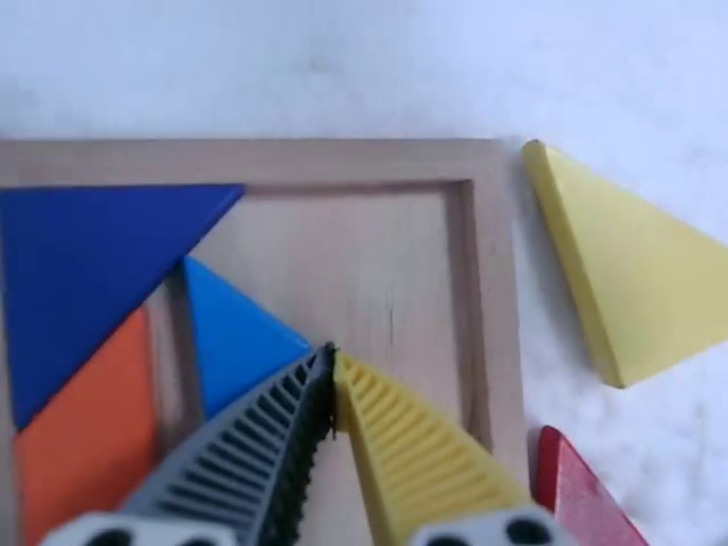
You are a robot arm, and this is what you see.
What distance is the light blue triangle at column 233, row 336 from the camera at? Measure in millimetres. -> 113
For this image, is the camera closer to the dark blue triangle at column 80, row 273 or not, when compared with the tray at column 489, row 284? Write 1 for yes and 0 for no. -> 1
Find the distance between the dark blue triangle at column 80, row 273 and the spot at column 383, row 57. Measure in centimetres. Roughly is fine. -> 9
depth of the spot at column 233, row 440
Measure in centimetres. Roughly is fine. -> 9
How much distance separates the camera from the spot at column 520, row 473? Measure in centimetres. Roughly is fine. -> 13
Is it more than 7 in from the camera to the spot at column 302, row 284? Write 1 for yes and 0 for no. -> 0
